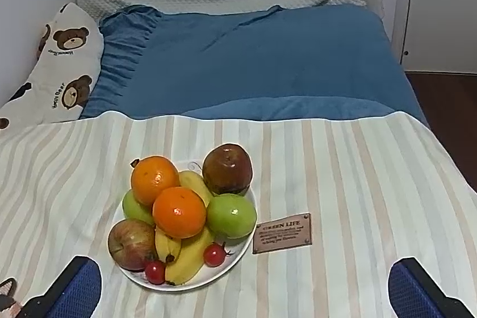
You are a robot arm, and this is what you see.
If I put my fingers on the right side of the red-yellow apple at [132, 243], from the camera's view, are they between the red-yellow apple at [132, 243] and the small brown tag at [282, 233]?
yes

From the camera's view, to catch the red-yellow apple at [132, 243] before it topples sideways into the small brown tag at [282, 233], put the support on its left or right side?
right

